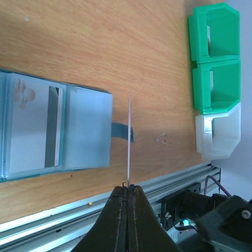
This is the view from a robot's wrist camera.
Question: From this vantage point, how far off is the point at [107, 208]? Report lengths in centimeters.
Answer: around 7.1 cm

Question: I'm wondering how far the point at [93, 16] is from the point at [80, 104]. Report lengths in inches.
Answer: around 4.7 in

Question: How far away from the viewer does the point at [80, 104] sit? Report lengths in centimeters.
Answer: around 24.3 cm

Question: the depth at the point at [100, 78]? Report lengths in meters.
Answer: around 0.280 m

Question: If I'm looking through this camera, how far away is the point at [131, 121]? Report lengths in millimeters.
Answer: around 338 mm

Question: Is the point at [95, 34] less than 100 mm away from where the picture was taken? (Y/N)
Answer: N

